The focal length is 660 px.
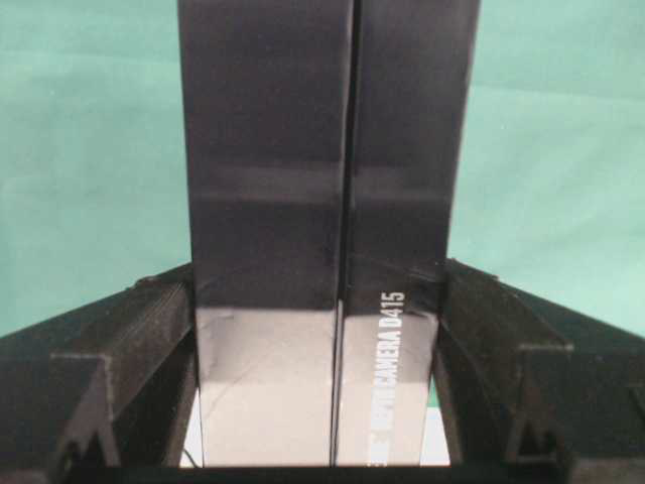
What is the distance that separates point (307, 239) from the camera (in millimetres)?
124

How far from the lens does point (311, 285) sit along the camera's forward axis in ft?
0.423

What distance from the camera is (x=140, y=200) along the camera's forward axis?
1.442 feet

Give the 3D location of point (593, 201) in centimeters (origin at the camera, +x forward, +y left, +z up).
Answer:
(43.0, -18.0, 3.2)

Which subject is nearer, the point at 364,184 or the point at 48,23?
the point at 364,184

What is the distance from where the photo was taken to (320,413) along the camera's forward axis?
0.480 feet

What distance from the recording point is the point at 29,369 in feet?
0.292

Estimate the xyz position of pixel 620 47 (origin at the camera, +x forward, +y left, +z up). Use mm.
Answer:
(391, -181, 121)

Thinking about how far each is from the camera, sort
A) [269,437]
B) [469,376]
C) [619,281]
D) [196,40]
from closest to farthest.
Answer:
[196,40] < [469,376] < [269,437] < [619,281]

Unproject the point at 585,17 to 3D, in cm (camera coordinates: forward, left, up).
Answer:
(38.5, -15.7, 13.7)

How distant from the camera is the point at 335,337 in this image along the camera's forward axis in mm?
137

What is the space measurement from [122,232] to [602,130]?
321mm

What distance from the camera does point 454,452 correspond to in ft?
0.413

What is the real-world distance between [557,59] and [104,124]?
0.285 m

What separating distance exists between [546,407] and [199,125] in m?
0.071

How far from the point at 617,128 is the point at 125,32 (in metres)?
0.310

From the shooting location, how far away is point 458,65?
0.110 meters

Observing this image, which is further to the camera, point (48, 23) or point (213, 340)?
point (48, 23)

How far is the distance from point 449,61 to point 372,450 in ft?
0.294

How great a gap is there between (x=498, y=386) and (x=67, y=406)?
0.063 m

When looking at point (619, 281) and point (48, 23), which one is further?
point (619, 281)

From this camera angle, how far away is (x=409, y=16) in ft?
0.348

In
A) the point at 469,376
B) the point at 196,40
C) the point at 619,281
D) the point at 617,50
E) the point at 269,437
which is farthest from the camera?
the point at 619,281
